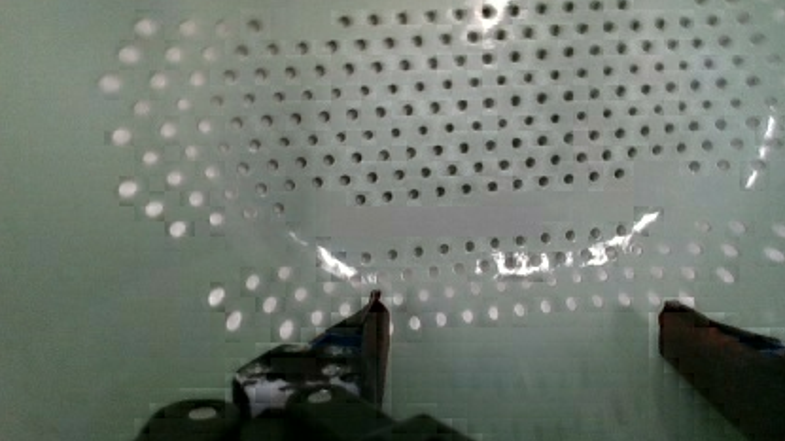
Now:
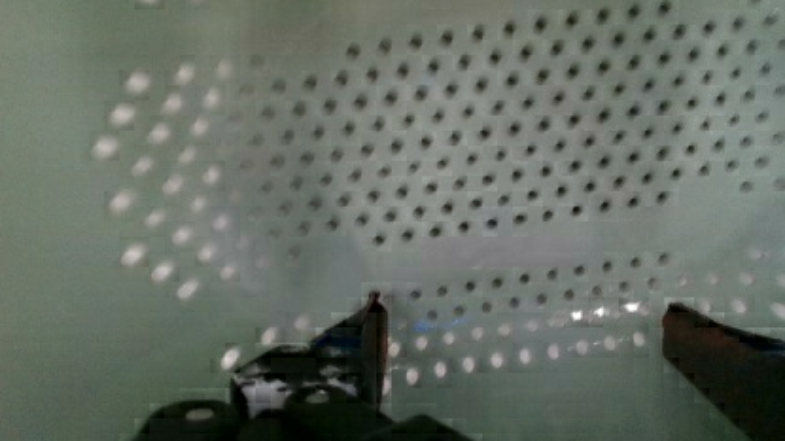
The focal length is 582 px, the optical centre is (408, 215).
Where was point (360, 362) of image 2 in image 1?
on the gripper
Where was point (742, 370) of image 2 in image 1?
on the gripper
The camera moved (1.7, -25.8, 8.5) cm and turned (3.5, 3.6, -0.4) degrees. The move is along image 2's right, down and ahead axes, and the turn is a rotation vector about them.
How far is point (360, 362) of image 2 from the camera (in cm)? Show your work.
Same point in image 1: it moves with the camera, so can't triangulate
Depth by eye ≈ 11.9 cm
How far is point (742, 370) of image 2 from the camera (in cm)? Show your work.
Same point in image 1: it moves with the camera, so can't triangulate
Depth by eye ≈ 13.3 cm
